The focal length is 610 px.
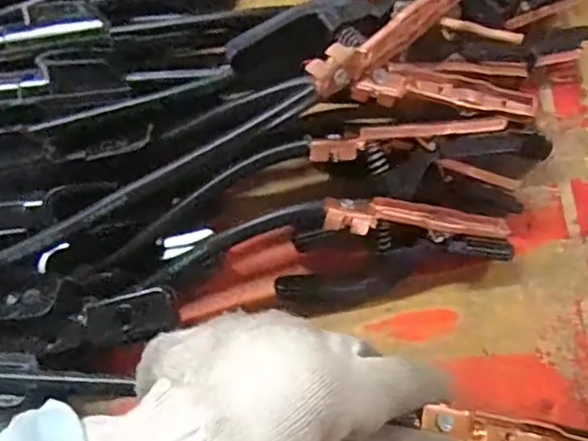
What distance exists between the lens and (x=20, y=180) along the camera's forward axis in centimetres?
29.9

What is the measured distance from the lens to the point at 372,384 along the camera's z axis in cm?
21.3

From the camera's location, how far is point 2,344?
28.6 centimetres

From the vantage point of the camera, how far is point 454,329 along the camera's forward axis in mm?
310

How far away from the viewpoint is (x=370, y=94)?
293 millimetres

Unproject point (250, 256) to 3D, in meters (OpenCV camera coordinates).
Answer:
(-0.023, 0.020, 0.334)

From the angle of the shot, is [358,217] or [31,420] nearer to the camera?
[31,420]

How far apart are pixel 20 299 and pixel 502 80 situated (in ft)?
0.839

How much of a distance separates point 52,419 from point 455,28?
0.268 metres

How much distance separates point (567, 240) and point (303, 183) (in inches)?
5.81

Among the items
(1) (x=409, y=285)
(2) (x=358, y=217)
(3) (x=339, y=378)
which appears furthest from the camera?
(1) (x=409, y=285)

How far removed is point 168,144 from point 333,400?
0.542 ft

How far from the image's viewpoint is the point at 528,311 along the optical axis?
306 millimetres

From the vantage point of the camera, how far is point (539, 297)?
30.8 cm

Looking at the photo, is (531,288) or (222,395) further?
(531,288)

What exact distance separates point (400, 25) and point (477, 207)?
0.325ft

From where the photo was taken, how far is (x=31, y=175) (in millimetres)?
298

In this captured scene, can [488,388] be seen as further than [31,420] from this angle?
Yes

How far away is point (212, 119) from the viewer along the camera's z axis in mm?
313

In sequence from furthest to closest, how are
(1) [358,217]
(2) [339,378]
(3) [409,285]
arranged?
1. (3) [409,285]
2. (1) [358,217]
3. (2) [339,378]

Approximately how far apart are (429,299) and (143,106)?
0.566 ft

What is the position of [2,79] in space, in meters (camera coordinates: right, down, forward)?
(-0.139, -0.067, 0.312)

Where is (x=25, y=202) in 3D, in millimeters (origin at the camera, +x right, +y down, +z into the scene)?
(-126, -8, 302)
